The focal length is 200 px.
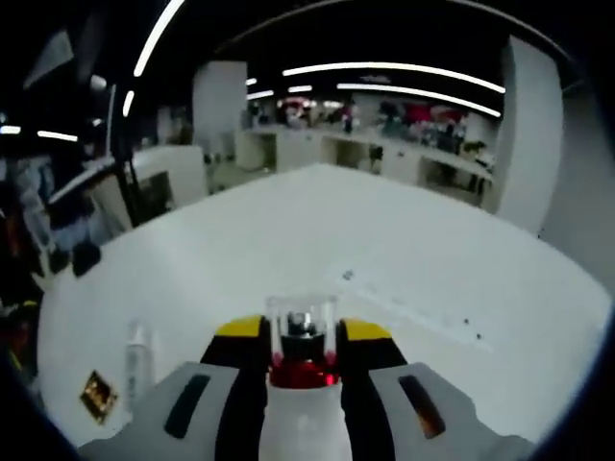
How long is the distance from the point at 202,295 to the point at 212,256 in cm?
9.1

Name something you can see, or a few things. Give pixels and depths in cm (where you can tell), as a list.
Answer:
- white bottle (301, 428)
- clear cap (301, 325)
- small gold packet (99, 395)
- clear tube (138, 359)
- white table (383, 259): 33.5 cm

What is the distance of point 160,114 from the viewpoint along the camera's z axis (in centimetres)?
316.0

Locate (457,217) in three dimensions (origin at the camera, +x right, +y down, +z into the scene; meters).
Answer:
(0.456, -0.035, 0.487)

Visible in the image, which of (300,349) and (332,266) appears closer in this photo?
(300,349)

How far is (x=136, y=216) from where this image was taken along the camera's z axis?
2.414ft

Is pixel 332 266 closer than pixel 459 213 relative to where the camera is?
Yes

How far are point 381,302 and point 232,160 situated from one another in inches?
174.36

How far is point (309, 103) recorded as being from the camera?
429.8 cm

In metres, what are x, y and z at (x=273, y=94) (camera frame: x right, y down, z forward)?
(-0.797, -3.322, 4.195)

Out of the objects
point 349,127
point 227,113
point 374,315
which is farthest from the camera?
point 227,113

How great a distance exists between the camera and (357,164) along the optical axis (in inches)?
117.41

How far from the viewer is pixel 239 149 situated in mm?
3356

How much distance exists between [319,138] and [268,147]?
1.39 metres

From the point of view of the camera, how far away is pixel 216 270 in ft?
1.00

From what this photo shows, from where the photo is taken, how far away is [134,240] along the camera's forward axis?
0.37 metres

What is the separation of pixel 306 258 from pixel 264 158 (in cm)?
353.0

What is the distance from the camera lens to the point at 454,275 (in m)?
0.29
